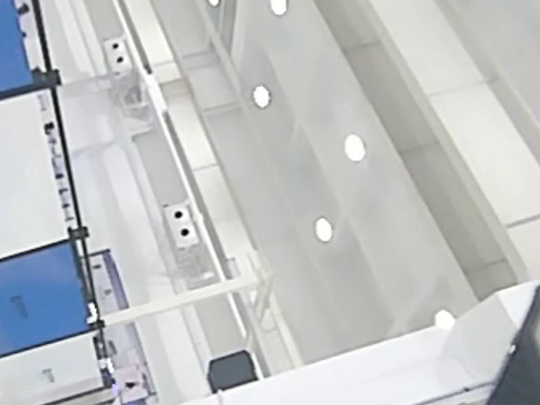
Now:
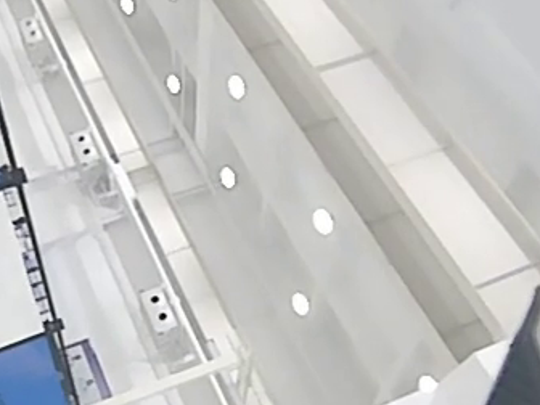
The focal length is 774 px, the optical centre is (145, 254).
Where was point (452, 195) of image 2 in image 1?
[492, 131]
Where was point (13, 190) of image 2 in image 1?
[46, 93]
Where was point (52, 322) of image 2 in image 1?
[76, 229]
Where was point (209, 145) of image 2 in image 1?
[245, 61]
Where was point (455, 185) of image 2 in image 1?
[497, 121]
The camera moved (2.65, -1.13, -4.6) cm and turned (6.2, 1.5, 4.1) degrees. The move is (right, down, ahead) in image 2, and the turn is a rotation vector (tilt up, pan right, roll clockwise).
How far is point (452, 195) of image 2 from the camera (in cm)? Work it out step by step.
Same point in image 1: (492, 131)
Lens distortion: small
Without the rotation = (492, 131) rotated by (-6.2, -1.5, -4.1) degrees = (457, 193)
Parallax in x = 457 - 452 = 5 px, too small to triangulate
Estimated depth ≈ 559.6 cm
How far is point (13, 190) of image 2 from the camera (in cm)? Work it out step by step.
Same point in image 1: (46, 93)
Lens distortion: small
Without the rotation = (46, 93) rotated by (-6.2, -1.5, -4.1) degrees = (19, 186)
Parallax in x = 19 - 13 = 6 px, too small to triangulate
Estimated depth ≈ 356.7 cm
